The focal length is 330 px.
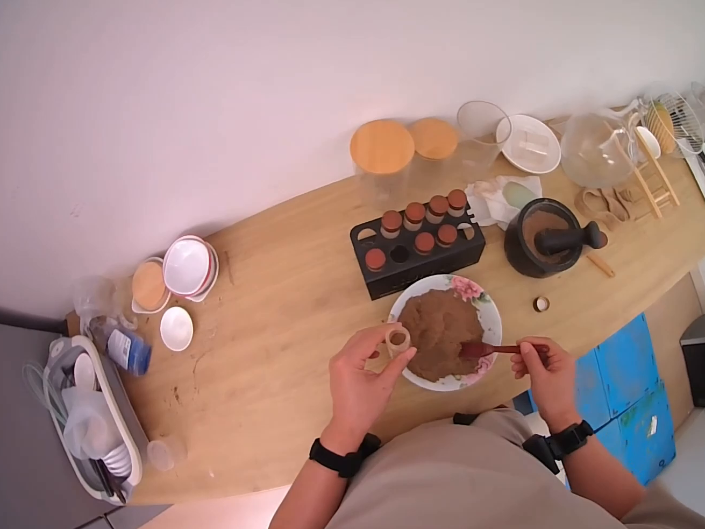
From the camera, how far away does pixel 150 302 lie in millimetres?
593

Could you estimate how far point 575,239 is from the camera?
1.558ft

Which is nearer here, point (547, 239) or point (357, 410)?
point (357, 410)

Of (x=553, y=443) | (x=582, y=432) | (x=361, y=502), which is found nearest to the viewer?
(x=361, y=502)

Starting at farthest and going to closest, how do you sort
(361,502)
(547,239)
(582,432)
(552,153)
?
(552,153) > (547,239) > (582,432) > (361,502)

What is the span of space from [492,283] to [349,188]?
328 millimetres

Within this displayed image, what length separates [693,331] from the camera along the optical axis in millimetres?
1190

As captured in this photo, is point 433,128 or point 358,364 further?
point 433,128

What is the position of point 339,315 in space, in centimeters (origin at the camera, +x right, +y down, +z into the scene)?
(-2.5, 9.2, 58.8)

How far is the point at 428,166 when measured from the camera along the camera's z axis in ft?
1.914

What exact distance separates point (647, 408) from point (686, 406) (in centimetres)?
68.8

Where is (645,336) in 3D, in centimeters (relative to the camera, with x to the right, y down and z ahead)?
(128.3, 33.3, 100.8)

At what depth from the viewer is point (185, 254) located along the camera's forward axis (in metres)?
0.581

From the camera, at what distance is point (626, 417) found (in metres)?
0.960

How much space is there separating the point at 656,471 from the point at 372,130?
1.955 metres

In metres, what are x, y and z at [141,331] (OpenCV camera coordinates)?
(-0.483, 0.148, 0.624)

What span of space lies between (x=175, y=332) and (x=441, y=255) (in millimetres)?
538

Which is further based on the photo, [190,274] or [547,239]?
[190,274]

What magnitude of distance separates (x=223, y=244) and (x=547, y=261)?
628 mm

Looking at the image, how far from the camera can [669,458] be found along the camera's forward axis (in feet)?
2.825

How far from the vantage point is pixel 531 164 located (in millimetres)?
590

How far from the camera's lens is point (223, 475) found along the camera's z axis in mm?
534

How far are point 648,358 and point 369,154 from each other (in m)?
1.513
